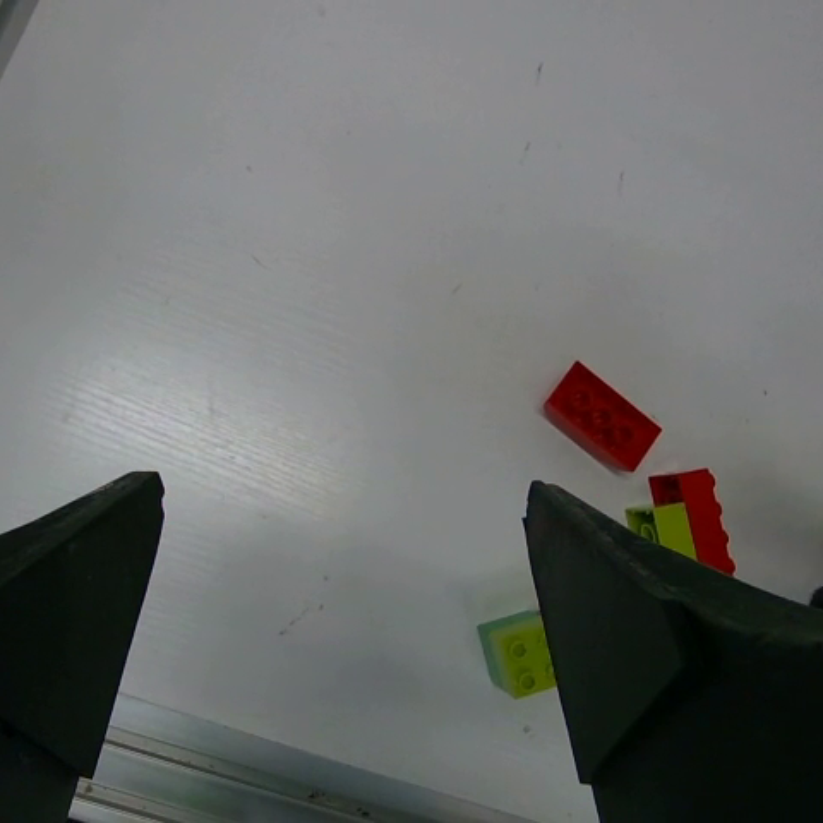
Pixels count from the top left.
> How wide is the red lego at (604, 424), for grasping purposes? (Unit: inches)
About 1.4 in, judging by the image.
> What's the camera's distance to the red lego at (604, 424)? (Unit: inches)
It's 14.8 in away.
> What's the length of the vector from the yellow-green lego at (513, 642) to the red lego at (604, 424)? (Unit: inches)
Roughly 5.1 in in a straight line.
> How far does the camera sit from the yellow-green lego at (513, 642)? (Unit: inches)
Looks like 13.2 in.
